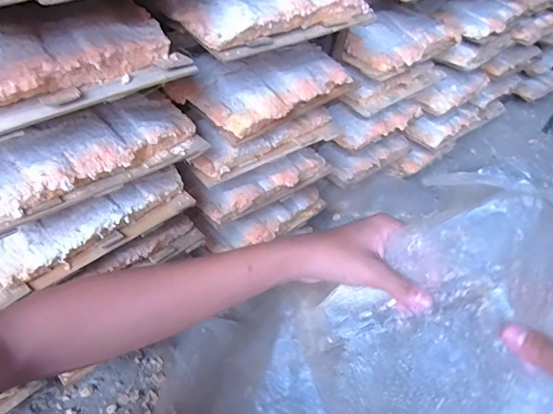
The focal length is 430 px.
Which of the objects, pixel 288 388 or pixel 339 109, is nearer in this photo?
pixel 288 388

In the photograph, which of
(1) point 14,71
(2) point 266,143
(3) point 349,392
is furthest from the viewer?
(2) point 266,143

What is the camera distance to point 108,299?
0.295m

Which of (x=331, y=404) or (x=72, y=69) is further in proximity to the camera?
(x=331, y=404)

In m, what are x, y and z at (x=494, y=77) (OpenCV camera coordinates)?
(0.490, -0.293, 0.986)

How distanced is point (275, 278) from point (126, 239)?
19.2cm

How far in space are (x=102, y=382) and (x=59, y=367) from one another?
0.401 meters

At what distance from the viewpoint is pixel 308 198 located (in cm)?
72.6

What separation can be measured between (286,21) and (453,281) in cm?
28.5

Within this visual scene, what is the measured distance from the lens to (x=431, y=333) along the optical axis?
1.105 feet

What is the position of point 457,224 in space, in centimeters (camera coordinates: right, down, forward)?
(13.2, 1.3, 32.0)

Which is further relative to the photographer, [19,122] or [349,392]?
[349,392]

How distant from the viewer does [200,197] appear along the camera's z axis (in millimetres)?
578

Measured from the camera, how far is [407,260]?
0.345 metres

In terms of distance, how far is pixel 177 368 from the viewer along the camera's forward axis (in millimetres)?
614

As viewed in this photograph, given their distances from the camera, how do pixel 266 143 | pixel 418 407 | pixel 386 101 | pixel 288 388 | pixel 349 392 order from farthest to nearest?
pixel 386 101, pixel 266 143, pixel 288 388, pixel 349 392, pixel 418 407

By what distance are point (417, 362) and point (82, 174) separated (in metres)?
0.323

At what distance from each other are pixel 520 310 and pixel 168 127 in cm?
34.0

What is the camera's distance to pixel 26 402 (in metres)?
0.598

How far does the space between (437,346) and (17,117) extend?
35.8 cm

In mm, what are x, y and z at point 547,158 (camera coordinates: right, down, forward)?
(738, -131, 1201)

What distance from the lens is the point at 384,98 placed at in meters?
0.692

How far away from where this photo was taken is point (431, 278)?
0.342 m
